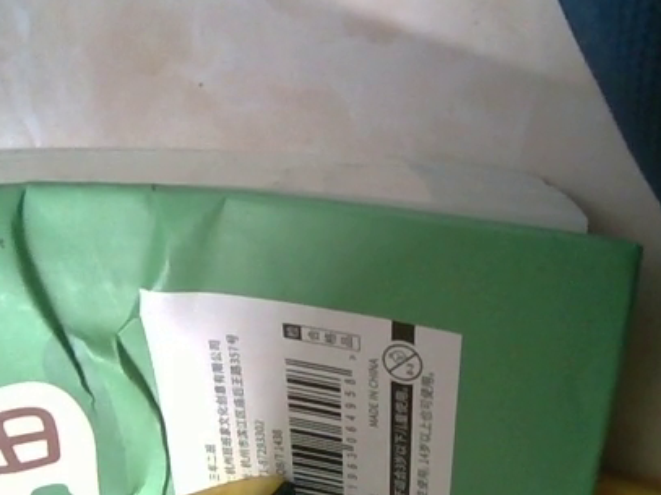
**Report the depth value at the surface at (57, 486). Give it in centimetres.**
The range from the camera to the surface at (57, 486) is 10.6 centimetres.

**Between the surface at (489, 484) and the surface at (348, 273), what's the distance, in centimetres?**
Between the surface at (489, 484) and the surface at (348, 273), the distance is 3.0 centimetres.

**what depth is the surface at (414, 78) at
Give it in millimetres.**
In this image, the depth of the surface at (414, 78) is roughly 86 millimetres.

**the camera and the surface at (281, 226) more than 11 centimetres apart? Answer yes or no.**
No

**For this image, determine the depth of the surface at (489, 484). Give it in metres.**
The surface at (489, 484) appears at a camera distance of 0.072 metres.

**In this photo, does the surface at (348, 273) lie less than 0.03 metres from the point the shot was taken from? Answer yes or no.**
No

